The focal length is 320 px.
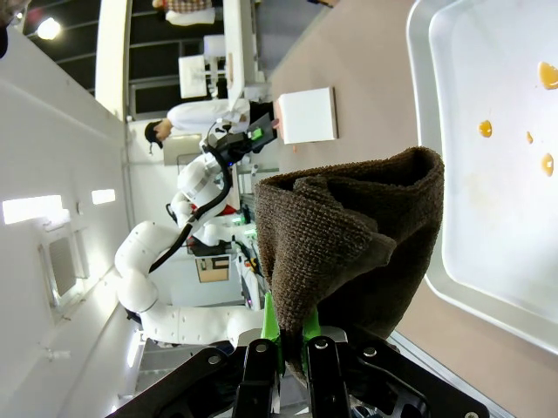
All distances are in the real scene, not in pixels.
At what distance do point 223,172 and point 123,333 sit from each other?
4.097 meters

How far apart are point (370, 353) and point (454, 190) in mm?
301

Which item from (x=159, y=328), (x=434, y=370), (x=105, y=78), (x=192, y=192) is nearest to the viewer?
(x=434, y=370)

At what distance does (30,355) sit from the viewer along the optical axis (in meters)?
1.666

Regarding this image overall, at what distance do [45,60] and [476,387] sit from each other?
3.638 meters

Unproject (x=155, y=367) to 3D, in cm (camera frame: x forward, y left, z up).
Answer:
(410.2, 183.0, -225.4)

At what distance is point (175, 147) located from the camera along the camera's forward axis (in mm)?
6003

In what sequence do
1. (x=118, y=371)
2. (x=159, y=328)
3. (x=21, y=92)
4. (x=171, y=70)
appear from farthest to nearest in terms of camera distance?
(x=171, y=70)
(x=118, y=371)
(x=21, y=92)
(x=159, y=328)

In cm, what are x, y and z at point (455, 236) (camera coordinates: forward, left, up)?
(33.5, -20.7, -2.5)

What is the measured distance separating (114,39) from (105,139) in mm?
2395

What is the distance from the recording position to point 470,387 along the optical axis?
12.12 inches

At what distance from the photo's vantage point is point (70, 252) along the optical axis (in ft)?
9.134

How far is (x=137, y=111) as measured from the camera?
5796mm

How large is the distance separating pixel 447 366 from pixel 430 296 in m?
0.103

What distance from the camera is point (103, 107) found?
4.363m

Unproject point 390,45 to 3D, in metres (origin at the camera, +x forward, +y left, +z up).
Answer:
(0.401, -0.162, 0.248)

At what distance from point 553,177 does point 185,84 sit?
16.972ft

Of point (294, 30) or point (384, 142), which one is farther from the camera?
point (294, 30)

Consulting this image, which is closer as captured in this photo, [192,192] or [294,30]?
[192,192]

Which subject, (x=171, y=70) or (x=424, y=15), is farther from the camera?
(x=171, y=70)

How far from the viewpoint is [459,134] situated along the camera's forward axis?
1.019 ft

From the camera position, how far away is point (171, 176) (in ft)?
19.814

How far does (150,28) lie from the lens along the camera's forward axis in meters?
5.482
